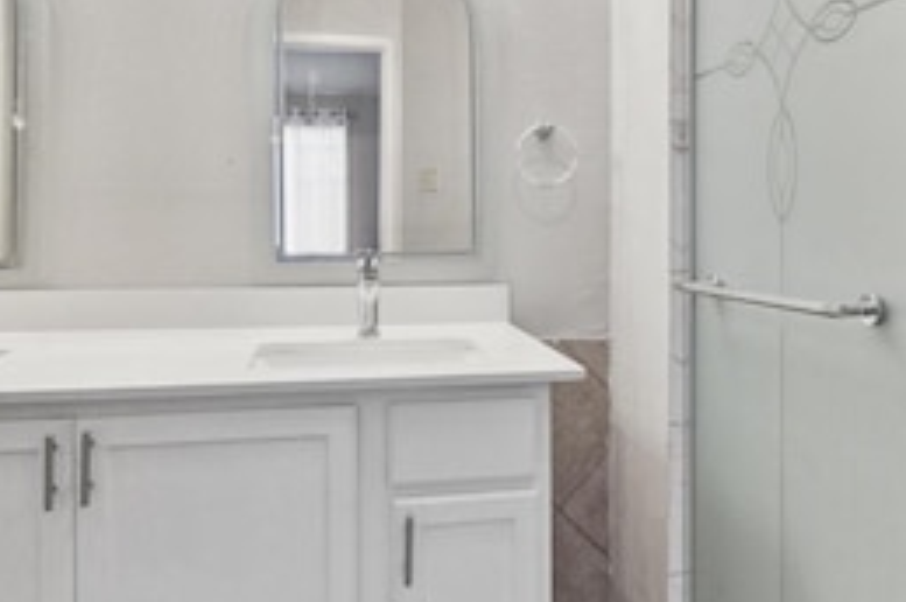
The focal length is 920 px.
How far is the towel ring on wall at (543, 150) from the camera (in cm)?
225.0
